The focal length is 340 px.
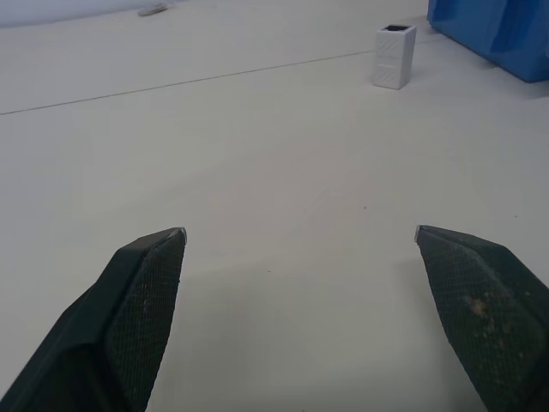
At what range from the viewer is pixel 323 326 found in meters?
0.103

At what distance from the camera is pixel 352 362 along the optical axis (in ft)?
0.307

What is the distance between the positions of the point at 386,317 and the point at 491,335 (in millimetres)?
37

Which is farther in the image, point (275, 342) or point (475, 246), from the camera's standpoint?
point (275, 342)

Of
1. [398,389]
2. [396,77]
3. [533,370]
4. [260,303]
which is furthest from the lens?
[396,77]

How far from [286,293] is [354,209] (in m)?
0.047

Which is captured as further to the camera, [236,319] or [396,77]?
[396,77]

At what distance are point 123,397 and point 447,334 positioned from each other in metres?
0.074

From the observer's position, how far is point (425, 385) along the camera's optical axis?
3.32 inches

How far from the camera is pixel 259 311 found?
10.6cm

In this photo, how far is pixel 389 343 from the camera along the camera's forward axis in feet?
0.313

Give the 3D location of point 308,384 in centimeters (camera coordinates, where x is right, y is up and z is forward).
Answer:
(0.9, -4.8, 9.0)

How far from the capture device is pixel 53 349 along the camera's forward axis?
5.6 cm

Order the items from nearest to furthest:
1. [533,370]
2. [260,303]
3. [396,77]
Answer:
[533,370] < [260,303] < [396,77]

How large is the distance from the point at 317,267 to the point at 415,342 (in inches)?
1.50

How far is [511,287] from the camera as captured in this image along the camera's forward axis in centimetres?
6.4

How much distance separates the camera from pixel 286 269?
0.118 m

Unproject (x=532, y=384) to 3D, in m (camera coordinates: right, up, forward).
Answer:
(0.045, -0.031, 0.059)

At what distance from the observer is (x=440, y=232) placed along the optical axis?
0.294 ft

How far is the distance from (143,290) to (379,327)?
0.222ft

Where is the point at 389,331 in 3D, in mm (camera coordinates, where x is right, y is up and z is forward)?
(33, -36, 98)

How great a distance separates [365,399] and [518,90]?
0.209 metres

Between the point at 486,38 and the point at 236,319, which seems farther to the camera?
the point at 486,38
